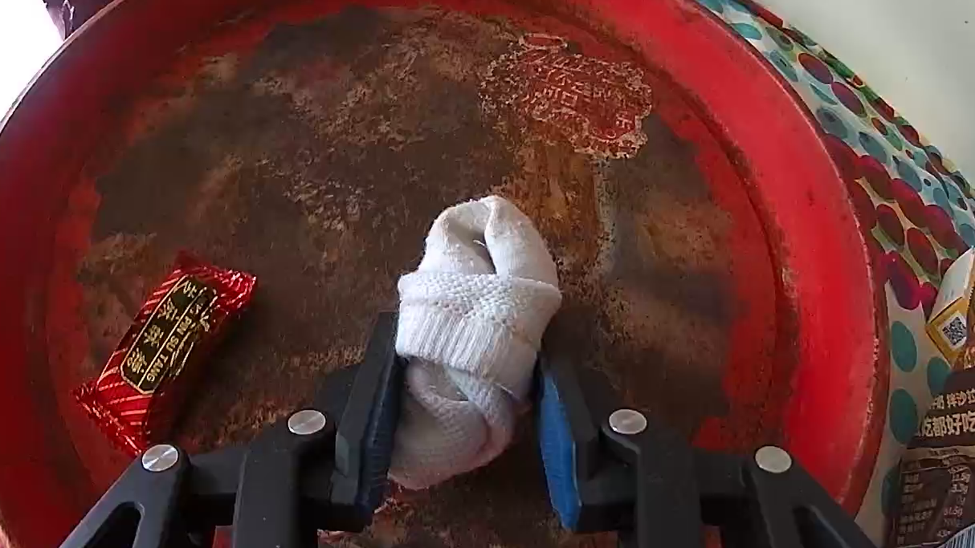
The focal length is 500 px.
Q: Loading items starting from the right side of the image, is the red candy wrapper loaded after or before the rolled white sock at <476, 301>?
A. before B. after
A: B. after
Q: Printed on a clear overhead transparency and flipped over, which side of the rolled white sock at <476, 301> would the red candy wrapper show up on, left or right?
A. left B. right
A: B. right
